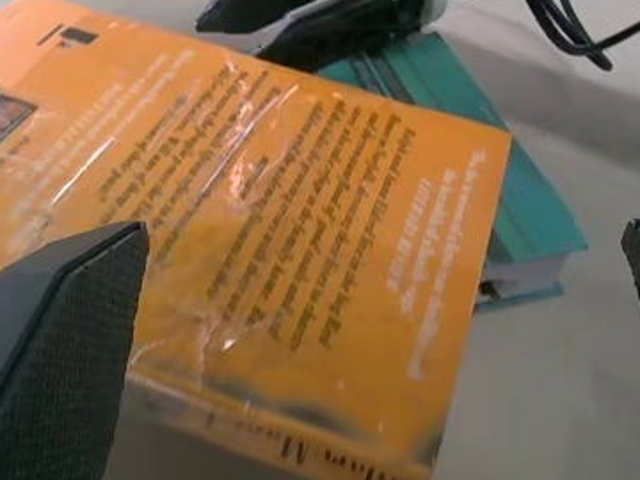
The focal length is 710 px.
Question: what depth is the spot at (262, 397) at
(Unit: millimetres) No need to be exact. Number only.
Answer: 186

Question: Which is nearer to us in this shot, the spot at (127, 128) or the spot at (121, 228)?
Answer: spot at (121, 228)

Question: Which is closer to the camera if you compare the spot at (420, 344) and the spot at (157, 100)?
Answer: spot at (420, 344)

Question: how far away is the spot at (146, 91) from the camera in this shot
(Unit: millimetres) No need to be exact. Number only.
Answer: 262

Question: From this vantage point, how far off is the spot at (479, 175)? (Unit: millimetres) No need to be exact. Number only.
Answer: 257

Question: Say how far the spot at (121, 228) is from the spot at (420, 344). (Unit: millimetres) No need to be exact. Number only.
Answer: 125

